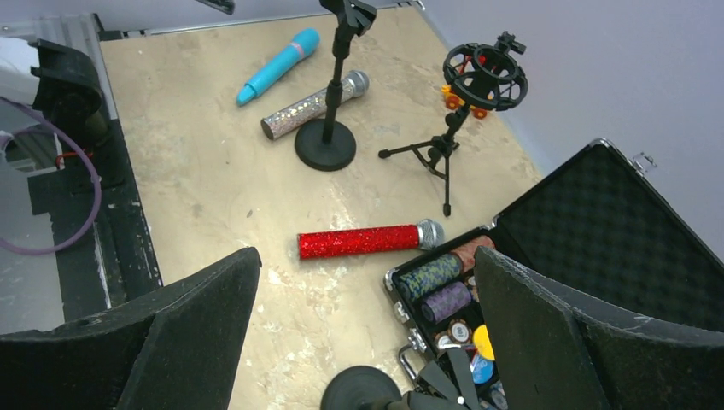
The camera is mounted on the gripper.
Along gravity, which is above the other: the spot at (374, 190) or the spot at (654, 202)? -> the spot at (654, 202)
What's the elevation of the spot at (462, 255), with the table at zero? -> 0.045m
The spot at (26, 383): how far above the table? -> 0.471m
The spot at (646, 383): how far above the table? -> 0.478m
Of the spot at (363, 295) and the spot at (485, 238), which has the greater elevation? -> the spot at (485, 238)
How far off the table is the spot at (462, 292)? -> 0.046m
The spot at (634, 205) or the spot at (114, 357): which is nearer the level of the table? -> the spot at (634, 205)
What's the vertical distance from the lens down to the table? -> 0.535m
